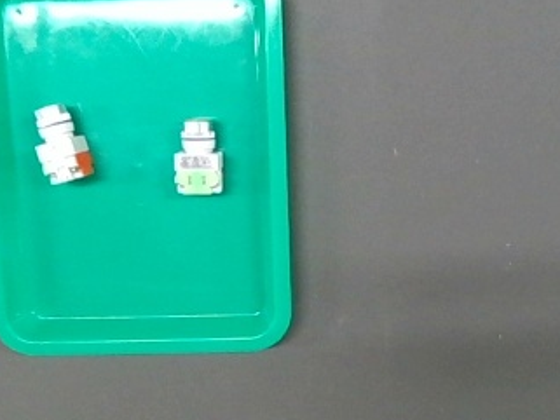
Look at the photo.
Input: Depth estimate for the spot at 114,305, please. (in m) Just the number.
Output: 0.627
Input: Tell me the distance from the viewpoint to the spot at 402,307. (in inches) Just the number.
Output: 24.0
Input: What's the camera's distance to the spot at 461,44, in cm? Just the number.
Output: 56.6
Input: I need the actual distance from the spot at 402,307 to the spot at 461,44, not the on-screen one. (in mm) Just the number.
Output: 238
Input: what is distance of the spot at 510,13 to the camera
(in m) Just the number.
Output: 0.559
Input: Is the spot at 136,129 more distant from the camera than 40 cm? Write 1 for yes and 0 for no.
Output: 1
